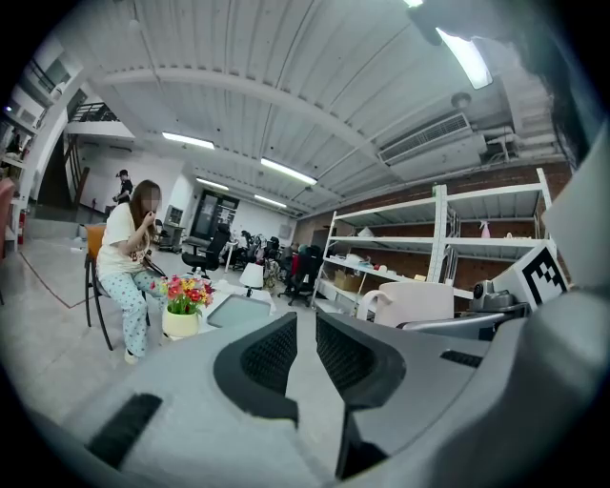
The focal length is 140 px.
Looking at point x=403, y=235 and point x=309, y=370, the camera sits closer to point x=309, y=370.
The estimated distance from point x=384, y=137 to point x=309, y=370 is 3.05 metres.
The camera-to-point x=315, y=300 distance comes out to 2.75 metres.
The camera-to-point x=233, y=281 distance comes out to 2.85 metres.
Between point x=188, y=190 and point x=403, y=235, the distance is 6.57 metres.
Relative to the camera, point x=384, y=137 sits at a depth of 1.70 metres.
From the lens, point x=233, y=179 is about 4.73 metres away.
